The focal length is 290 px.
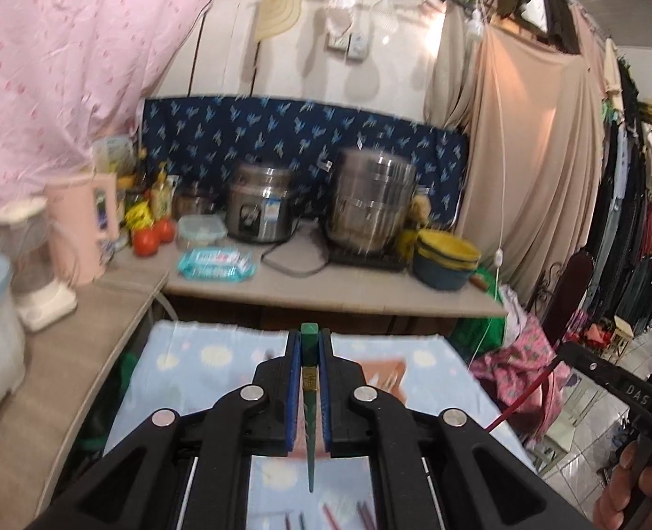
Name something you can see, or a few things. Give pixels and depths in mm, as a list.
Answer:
- rice cooker (261, 210): 895 mm
- counter (355, 290): 803 mm
- green chopstick (310, 407): 115 mm
- steel steamer pot (372, 201): 862 mm

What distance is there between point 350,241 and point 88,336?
2.553ft

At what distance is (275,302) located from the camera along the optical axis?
69.8 centimetres

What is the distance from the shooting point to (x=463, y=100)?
1047mm

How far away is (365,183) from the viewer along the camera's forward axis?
84.7 cm

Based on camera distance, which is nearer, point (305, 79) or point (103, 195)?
point (103, 195)

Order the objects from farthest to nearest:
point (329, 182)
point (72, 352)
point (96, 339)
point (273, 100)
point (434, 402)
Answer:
point (329, 182) > point (273, 100) > point (434, 402) > point (96, 339) > point (72, 352)

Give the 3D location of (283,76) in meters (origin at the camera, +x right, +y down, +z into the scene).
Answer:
(-0.175, -0.816, 1.055)

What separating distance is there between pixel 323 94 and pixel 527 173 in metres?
1.002

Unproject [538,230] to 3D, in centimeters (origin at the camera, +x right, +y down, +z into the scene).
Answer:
(104.0, -16.3, 112.1)

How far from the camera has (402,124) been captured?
110.7 cm

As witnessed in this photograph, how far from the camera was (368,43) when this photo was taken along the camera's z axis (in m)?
1.025

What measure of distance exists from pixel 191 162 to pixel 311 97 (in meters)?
0.591

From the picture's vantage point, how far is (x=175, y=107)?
3.107 ft

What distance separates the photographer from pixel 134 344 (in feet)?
1.673

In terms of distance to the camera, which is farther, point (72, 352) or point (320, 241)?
point (320, 241)

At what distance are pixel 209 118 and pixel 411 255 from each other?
966 mm

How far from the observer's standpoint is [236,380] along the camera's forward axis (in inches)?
17.86
